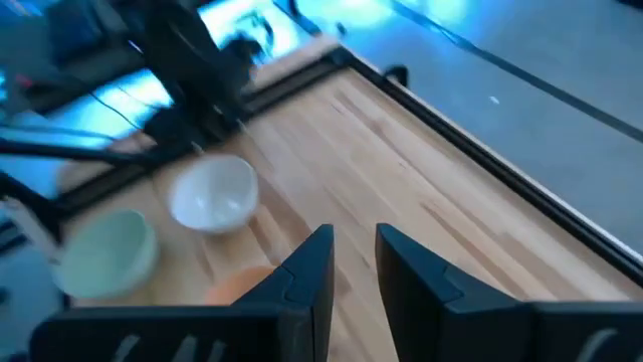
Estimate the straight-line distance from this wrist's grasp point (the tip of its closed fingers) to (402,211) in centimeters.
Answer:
47.6

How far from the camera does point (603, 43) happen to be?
1.981 m

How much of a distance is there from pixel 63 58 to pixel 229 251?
0.823 metres

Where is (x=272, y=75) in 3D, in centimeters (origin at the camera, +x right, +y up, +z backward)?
(-13.8, 27.3, -83.4)

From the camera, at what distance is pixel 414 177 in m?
0.605

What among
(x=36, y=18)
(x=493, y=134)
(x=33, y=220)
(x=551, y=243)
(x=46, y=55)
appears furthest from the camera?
(x=493, y=134)

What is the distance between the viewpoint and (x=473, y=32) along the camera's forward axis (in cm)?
224.8

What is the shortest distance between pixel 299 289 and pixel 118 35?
1.160 meters

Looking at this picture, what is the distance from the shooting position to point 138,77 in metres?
0.939

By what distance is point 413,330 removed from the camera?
0.240 feet

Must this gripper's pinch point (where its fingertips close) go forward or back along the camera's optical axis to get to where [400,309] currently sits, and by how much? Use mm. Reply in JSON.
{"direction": "back", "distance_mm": 28}

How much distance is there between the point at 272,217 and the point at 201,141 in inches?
10.35

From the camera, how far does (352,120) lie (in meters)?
0.715

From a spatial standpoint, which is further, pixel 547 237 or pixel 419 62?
pixel 419 62

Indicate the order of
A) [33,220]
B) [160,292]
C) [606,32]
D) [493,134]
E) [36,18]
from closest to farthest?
[160,292] → [33,220] → [36,18] → [493,134] → [606,32]

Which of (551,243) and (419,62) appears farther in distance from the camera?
(419,62)

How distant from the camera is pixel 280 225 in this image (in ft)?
1.931

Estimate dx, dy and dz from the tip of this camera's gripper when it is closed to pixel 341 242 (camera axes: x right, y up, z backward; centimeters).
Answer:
(1.3, -8.2, -44.2)

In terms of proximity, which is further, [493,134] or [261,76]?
[493,134]

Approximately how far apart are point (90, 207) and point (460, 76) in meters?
1.996

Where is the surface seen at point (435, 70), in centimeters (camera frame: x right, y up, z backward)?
(69.1, 71.3, -207.1)

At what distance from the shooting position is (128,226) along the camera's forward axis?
567 mm

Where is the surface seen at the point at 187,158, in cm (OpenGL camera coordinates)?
(-31.1, 5.5, -72.5)

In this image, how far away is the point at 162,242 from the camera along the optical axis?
60.5 cm

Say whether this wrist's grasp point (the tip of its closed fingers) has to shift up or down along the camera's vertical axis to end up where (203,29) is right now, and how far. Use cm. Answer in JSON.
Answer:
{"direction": "up", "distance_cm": 17.5}

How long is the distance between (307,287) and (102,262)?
63.5 centimetres

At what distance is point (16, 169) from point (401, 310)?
897 mm
